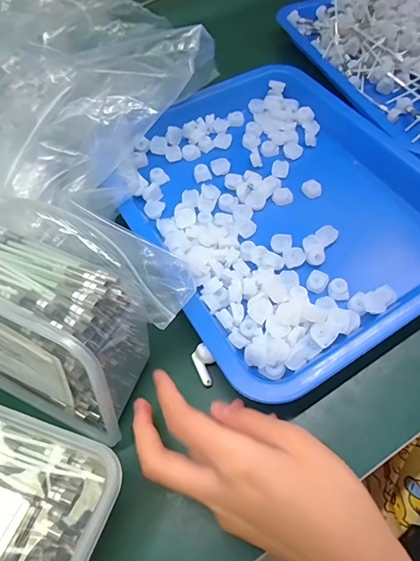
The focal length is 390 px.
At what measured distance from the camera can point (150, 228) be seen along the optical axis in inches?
13.86

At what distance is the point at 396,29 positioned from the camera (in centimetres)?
45.5

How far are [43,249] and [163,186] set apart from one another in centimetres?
16.1

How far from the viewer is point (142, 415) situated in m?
0.247

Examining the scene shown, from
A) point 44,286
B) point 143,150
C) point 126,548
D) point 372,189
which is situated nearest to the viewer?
point 44,286

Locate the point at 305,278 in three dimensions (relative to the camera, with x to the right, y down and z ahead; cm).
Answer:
(8.4, -0.1, 32.6)

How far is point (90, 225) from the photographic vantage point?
27.8 cm

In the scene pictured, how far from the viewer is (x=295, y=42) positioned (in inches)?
19.59

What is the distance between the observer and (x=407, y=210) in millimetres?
355

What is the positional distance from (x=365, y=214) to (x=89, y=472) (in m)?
0.320

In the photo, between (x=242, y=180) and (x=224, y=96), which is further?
(x=224, y=96)

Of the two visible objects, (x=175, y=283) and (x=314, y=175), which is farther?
(x=314, y=175)

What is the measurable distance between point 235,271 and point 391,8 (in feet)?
1.364

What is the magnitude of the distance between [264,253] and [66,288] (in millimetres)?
161

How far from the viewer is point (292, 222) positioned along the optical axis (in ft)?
1.210

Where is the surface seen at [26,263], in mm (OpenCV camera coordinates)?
(-113, -11, 256)

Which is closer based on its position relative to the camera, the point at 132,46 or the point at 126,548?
the point at 126,548

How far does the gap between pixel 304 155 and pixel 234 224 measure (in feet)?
0.411

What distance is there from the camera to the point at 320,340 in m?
0.277

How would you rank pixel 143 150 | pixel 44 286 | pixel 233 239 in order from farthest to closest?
pixel 143 150 → pixel 233 239 → pixel 44 286

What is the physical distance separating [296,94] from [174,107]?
14.0 centimetres

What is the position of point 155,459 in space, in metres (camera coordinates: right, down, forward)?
(-0.030, 0.101, 0.219)

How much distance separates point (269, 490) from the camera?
18.9 centimetres
